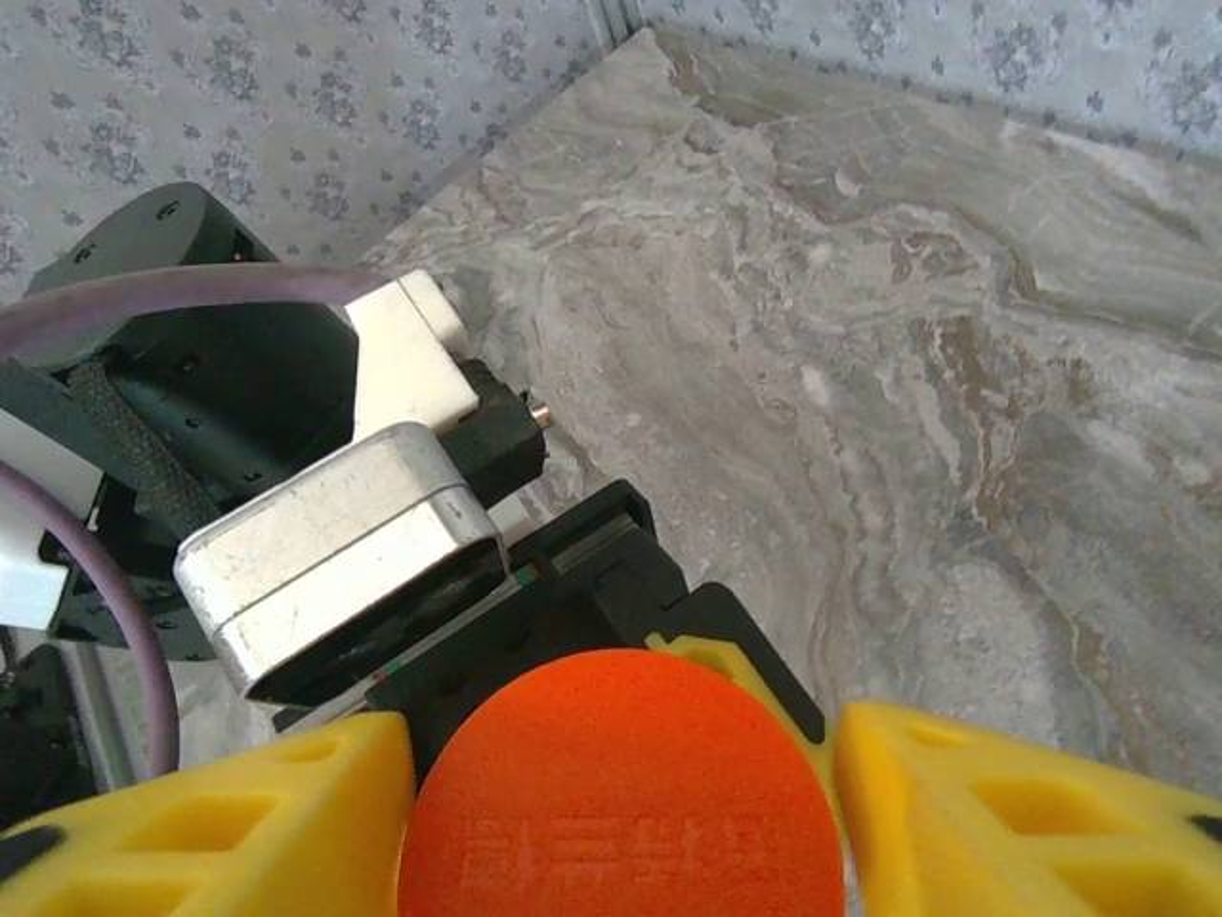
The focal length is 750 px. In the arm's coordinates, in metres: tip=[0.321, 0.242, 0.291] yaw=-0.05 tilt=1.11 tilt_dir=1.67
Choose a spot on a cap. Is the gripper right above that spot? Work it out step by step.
Cap: pixel (621, 767)
Where the gripper would land: (622, 741)
Offset right in the image ~ 0.003 m
Offset up in the image ~ -0.006 m
Image right, in the arm's axes = (cos(yaw), sin(yaw)) = (cos(-0.05), sin(-0.05)) = (0.999, -0.050)
Image up, in the arm's axes = (-sin(yaw), cos(yaw)) = (0.050, 0.999)
Move = offset right * image right + offset up * image up = 0.003 * (0.999, -0.050) + (-0.006) * (0.050, 0.999) = (0.003, -0.006) m
Goal = tip + move = (0.321, 0.242) + (0.003, -0.006) = (0.324, 0.236) m
Distance to move = sqrt(0.003**2 + (-0.006)**2) = 0.007 m
Lined up (within 0.02 m)? 0.007 < 0.02, so yes
